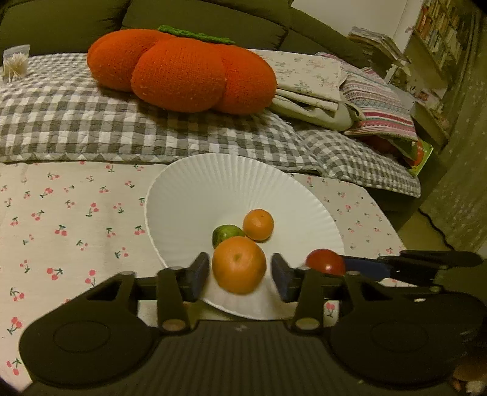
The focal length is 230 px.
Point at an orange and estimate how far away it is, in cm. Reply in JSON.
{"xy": [239, 261], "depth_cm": 14.5}
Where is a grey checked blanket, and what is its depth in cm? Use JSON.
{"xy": [56, 114], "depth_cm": 21.5}
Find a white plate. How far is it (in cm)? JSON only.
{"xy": [200, 193], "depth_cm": 25.1}
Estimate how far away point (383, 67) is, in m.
0.907
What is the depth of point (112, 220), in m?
0.204
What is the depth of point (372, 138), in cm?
61.0
